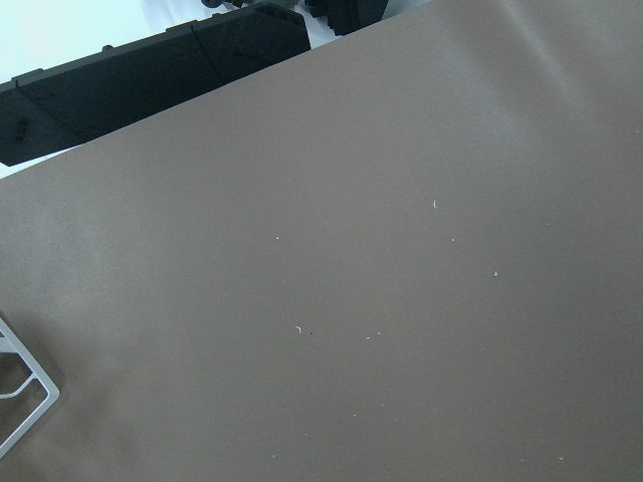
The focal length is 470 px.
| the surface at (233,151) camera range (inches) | 18 |
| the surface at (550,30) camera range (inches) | 18 |
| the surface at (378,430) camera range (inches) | 15 |
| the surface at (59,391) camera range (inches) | 17 |
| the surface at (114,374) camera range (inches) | 17 |
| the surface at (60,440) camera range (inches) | 16 |
